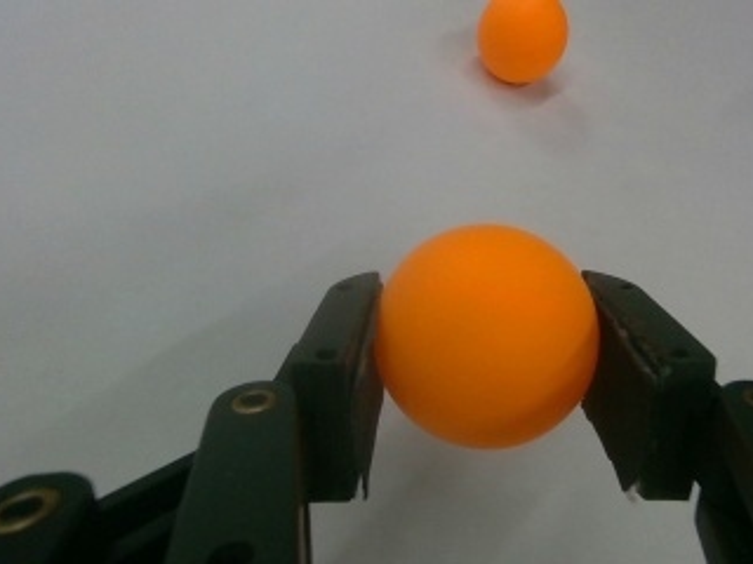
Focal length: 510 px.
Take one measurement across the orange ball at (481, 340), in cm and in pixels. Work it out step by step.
Real size ≈ 3.6 cm
Edge pixels: (408, 414), (564, 258)
Apparent size = √((564 − 408)² + (414 − 258)²) = 221 px
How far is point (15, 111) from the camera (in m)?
0.169
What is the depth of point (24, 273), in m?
0.140
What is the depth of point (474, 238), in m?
0.082
